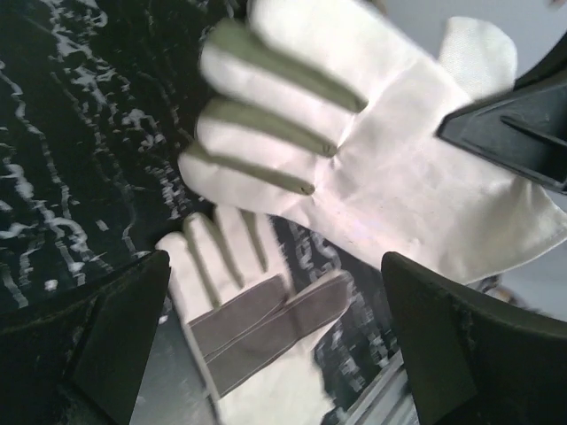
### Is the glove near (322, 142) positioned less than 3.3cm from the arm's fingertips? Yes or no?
No.

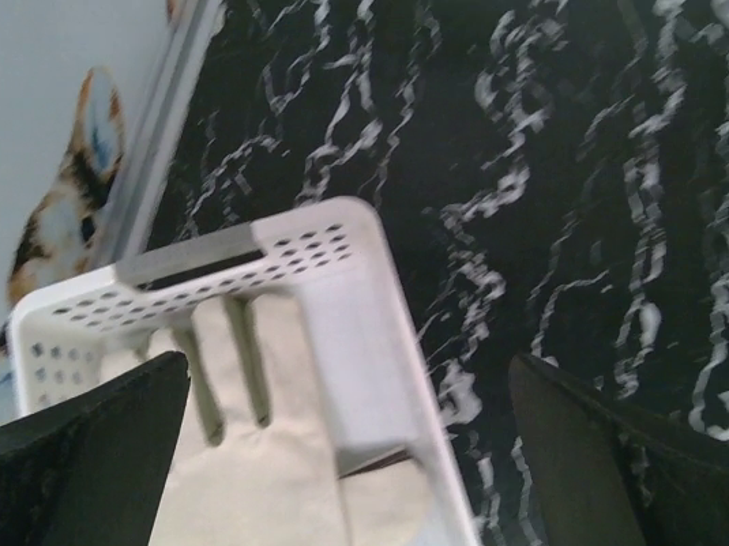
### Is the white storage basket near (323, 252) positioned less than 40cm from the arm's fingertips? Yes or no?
Yes.

